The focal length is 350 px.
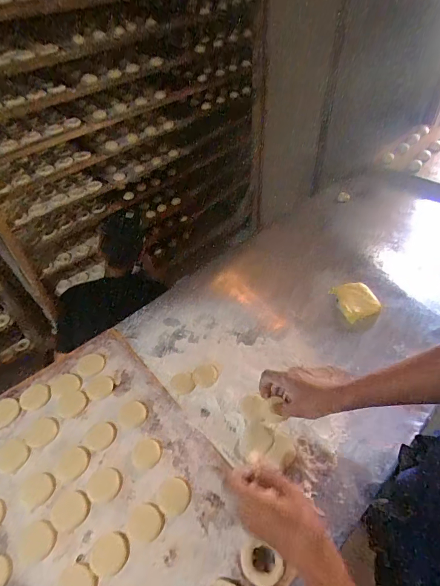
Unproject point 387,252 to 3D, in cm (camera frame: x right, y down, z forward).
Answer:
(48.5, -11.8, 100.9)

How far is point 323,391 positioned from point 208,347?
291 millimetres

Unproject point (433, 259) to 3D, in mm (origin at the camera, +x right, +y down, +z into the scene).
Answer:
(617, -96, 1005)

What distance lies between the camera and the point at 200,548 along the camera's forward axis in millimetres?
535

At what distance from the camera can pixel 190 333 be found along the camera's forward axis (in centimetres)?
82.1

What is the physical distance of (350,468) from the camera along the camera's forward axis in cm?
60.4

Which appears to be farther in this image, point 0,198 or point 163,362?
point 0,198

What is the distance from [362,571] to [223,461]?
26.4cm

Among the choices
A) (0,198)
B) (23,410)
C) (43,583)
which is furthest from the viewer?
(0,198)

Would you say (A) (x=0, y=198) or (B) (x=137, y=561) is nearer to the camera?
(B) (x=137, y=561)

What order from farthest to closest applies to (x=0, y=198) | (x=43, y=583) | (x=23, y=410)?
(x=0, y=198) > (x=23, y=410) > (x=43, y=583)

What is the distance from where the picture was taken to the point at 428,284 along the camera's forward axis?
36.93 inches

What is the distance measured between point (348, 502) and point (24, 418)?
608 millimetres

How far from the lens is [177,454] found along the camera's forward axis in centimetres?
63.5

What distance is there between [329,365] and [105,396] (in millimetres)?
482

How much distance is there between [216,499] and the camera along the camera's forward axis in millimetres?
580

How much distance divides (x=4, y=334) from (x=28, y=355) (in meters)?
0.151

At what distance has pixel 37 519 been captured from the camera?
22.20 inches

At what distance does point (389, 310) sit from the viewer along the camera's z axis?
86.0 centimetres

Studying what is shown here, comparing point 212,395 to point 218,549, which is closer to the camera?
point 218,549

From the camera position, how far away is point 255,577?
501 mm

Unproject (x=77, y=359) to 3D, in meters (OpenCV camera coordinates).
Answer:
(-0.322, 0.150, 0.785)

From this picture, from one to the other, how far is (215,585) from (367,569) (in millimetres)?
219
